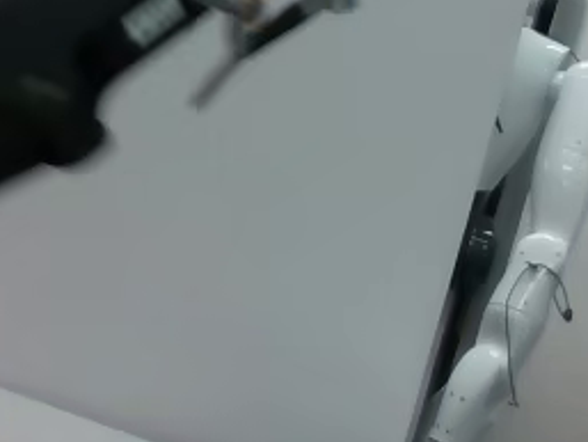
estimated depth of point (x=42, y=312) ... 87.7 centimeters
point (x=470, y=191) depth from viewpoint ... 83.4 centimeters
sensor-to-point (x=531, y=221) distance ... 225.2 centimeters
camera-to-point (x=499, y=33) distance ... 82.7 centimeters
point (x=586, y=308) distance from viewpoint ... 267.7 centimeters
